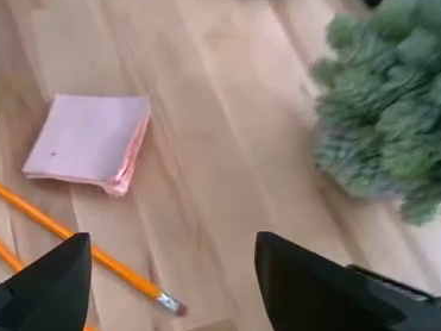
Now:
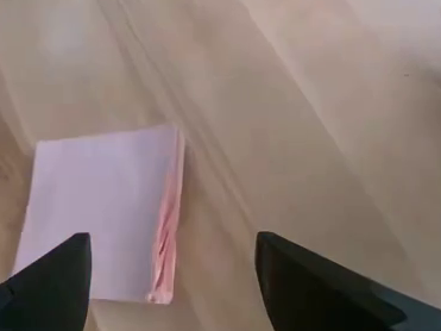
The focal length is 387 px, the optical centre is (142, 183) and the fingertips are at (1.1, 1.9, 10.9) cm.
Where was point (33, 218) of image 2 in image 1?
[44, 138]
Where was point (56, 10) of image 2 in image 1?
[83, 24]
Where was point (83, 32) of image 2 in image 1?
[97, 41]
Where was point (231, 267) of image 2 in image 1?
[166, 189]
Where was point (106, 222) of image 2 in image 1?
[93, 146]
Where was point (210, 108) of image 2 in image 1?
[168, 100]
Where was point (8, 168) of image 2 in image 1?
[31, 106]
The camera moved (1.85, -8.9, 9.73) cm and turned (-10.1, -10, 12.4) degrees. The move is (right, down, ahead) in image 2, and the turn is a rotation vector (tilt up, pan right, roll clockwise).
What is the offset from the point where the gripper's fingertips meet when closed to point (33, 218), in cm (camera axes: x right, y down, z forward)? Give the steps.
Match in image 1: (44, 138)
Lens distortion: small
Without the rotation = (44, 138) rotated by (10.1, 10, -12.4) degrees = (97, 85)
Parallax in y = 85 − 218 = -133 px
Pixels from centre = 85 − 183 = -98 px
Depth = (focal length × move down − pixels from centre × move ahead) / parallax = (387 × (-8.9) − (-98) × 9.73) / (-133) = (-3444.3 − (-953.54)) / (-133) = -2490.76 / (-133) = 18.7 cm
Right of the camera = (x − centre x) × depth / focal length = (33 − 142) × 18.7 / 387 = -5.3 cm
Down from the camera = (y − centre y) × depth / focal length = (218 − 183) × 18.7 / 387 = 1.7 cm
From the fingertips = (right, down, depth) − fingertips = (-5.3, 1.7, 18.7) − (1.1, 1.9, 10.9) = (-6.4, -0.2, 7.8) cm
Between the fingers? no
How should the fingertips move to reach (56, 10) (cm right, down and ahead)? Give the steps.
Match in image 1: (83, 24)
Lens distortion: small
Without the rotation = (83, 24) rotated by (10.1, 10, -12.4) degrees = (106, -47)
Parallax in y = -47 − 10 = -57 px
Pixels from centre = -47 − 183 = -230 px
Depth = (focal length × move down − pixels from centre × move ahead) / parallax = (387 × (-8.9) − (-230) × 9.73) / (-57) = (-3444.3 − (-2237.9)) / (-57) = -1206.4 / (-57) = 21.2 cm
Right of the camera = (x − centre x) × depth / focal length = (56 − 142) × 21.2 / 387 = -4.7 cm
Down from the camera = (y − centre y) × depth / focal length = (10 − 183) × 21.2 / 387 = -9.5 cm
From the fingertips = (right, down, depth) − fingertips = (-4.7, -9.5, 21.2) − (1.1, 1.9, 10.9) = (-5.8, -11.4, 10.3) cm
Between the fingers? no
